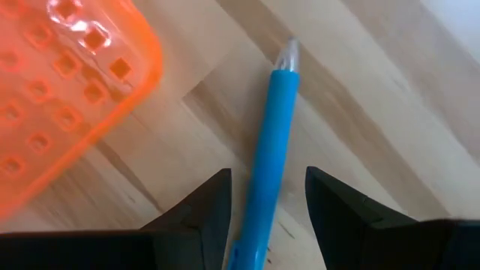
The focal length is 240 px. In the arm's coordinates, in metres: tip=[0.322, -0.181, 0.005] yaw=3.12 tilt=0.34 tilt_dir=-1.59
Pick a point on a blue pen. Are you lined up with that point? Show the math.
Blue pen: pixel (274, 135)
Spot straight below the gripper: (267, 176)
Error right in the picture ≈ 0.003 m
Error up in the picture ≈ 0.019 m
Picture right, in the arm's axes = (cos(yaw), sin(yaw)) = (cos(3.12), sin(3.12)) = (-1.000, 0.022)
Picture up, in the arm's axes = (-sin(yaw), cos(yaw)) = (-0.022, -1.000)
Move = error right × picture right + error up × picture up = 0.003 × (-1.000, 0.022) + 0.019 × (-0.022, -1.000) = (-0.003, -0.019) m
Goal = tip + move = (0.322, -0.181) + (-0.003, -0.019) = (0.319, -0.200) m
Distance to move = √((-0.003)² + (-0.019)²) = 0.019 m
Lined up (within 0.02 m)? 0.019 < 0.02, so yes
